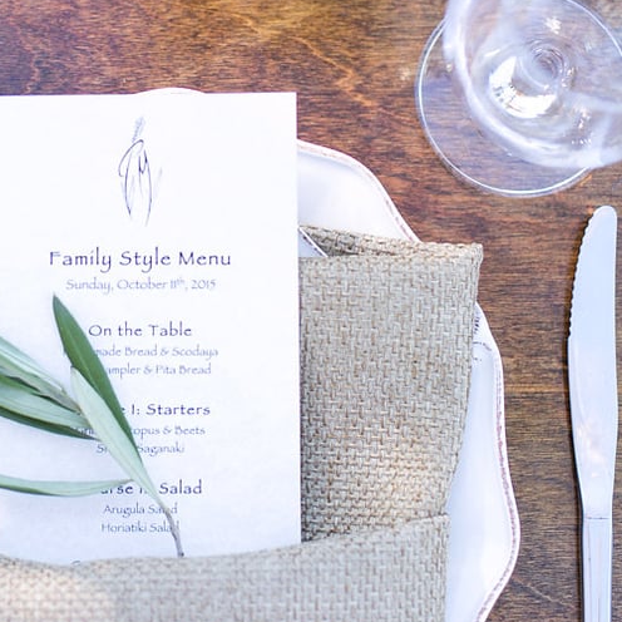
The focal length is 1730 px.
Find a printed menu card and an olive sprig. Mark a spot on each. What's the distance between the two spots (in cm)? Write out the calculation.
Printed menu card: pixel (151, 314), depth ≈ 64.1 cm
Olive sprig: pixel (33, 395), depth ≈ 62.3 cm
Offset across the image ≈ 5.1 cm
Depth offset = 64.1 − 62.3 = 1.8 cm
Total distance = √(offset across the image² + depth offset²) = √(5.1² + 1.8²) = 5.4 cm
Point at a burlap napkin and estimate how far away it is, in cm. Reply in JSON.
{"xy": [139, 620], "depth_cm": 60.4}
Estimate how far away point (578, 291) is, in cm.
67.1
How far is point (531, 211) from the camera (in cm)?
67.8
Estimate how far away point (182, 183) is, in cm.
64.1
